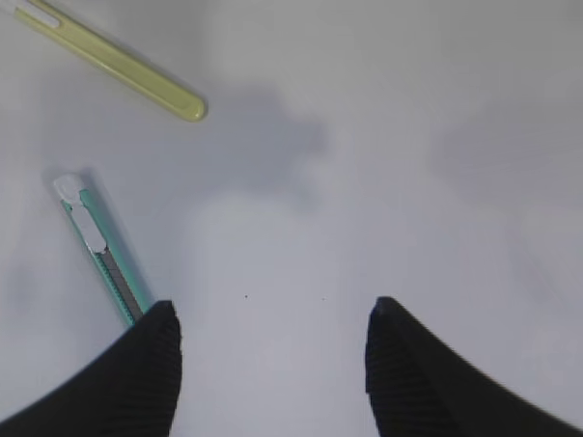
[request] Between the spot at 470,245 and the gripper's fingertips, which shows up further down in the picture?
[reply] The gripper's fingertips are further down in the picture.
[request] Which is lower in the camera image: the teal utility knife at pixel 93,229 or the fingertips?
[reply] The fingertips are lower in the camera image.
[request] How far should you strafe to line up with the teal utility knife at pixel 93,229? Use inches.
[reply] 3.9 in left, roughly.
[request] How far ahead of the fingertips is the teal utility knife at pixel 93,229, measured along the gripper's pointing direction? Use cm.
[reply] The teal utility knife at pixel 93,229: 14.5 cm.
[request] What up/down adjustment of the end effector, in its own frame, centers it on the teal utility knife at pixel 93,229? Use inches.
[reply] Move the gripper 1.8 in down.
